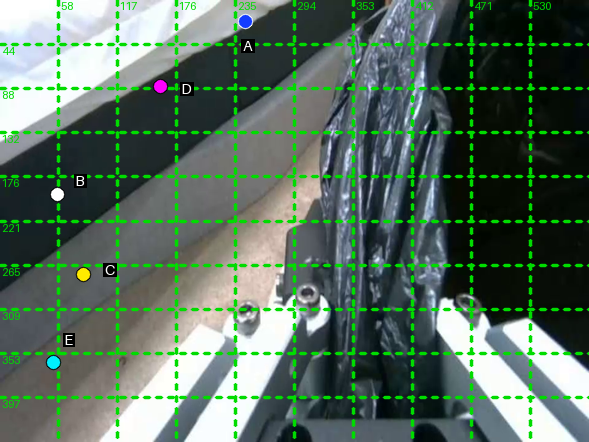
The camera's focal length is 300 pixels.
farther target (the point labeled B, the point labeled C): the point labeled C
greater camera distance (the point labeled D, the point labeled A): the point labeled A
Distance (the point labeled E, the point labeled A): 59 cm
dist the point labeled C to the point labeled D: 29 cm
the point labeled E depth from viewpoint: 53 cm
